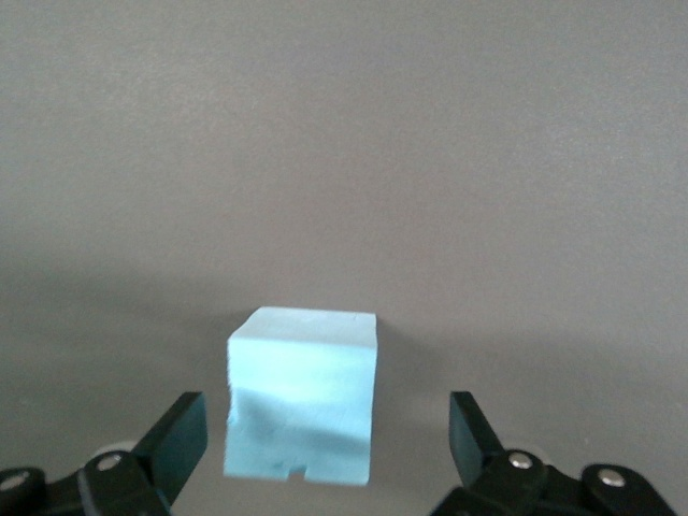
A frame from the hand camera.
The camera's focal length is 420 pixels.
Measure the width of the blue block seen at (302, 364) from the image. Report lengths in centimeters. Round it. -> Best guess: 6 centimeters.
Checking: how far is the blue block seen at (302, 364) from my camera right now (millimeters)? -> 168 millimeters, roughly.
